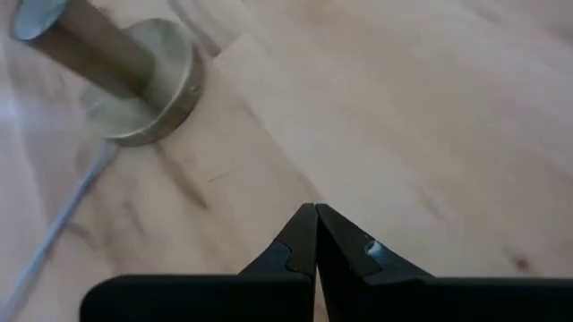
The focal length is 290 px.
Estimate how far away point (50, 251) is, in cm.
20.0
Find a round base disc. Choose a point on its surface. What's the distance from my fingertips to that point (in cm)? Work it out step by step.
Where the fingertips would meet: pixel (315, 212), depth ≈ 10.9 cm
Round base disc: pixel (132, 121), depth ≈ 19.6 cm
Forward = object depth − fingertip depth = 19.6 − 10.9 = 8.7 cm
Right of the fingertips ≈ -11.6 cm
Down from the fingertips ≈ -4.7 cm
Distance = √(forward² + right² + down²) = √(8.7² + (-11.6)² + (-4.7)²) = 15.2 cm
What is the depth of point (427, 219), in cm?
13.5
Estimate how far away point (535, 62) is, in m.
0.141
